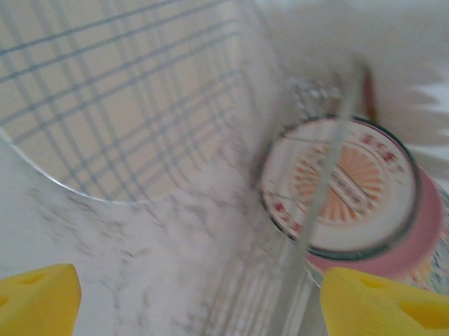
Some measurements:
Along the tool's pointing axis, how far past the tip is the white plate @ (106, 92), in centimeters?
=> 16.6
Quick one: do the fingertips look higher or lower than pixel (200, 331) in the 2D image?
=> higher
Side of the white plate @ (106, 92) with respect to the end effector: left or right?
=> left
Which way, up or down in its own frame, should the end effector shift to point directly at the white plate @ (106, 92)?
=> up
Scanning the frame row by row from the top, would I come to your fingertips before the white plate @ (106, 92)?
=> no
